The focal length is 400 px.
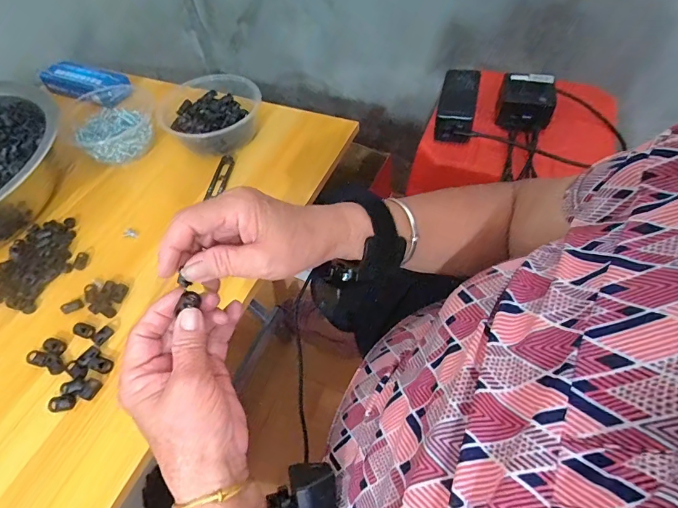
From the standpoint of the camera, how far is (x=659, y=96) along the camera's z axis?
0.897 metres

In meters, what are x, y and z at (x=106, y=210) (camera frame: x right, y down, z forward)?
(-0.303, -0.056, 0.524)

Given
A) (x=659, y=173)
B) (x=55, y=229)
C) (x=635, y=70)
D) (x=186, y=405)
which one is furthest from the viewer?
(x=635, y=70)

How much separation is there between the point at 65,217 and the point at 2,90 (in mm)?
203

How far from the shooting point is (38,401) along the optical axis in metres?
0.378

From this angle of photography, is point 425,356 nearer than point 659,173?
No

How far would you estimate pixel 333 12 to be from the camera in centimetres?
82.6

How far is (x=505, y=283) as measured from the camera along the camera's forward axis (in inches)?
9.24

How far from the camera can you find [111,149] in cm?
55.1

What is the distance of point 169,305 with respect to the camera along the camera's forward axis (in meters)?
0.276

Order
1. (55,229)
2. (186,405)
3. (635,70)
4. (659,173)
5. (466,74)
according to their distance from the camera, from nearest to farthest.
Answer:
(659,173), (186,405), (55,229), (466,74), (635,70)

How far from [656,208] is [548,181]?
5.09 inches

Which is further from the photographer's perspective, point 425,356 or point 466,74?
point 466,74

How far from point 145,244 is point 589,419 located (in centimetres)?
47.6

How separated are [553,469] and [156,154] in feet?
1.929

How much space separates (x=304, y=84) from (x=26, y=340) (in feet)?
2.784

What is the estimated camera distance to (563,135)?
0.608m

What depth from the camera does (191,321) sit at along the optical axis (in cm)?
26.7

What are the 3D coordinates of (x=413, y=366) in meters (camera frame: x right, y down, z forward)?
(0.050, 0.076, 0.271)

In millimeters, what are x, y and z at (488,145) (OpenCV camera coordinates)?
(211, -154, 568)

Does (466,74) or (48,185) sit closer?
(48,185)

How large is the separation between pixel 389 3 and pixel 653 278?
733 millimetres

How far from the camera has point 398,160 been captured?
87.5 cm
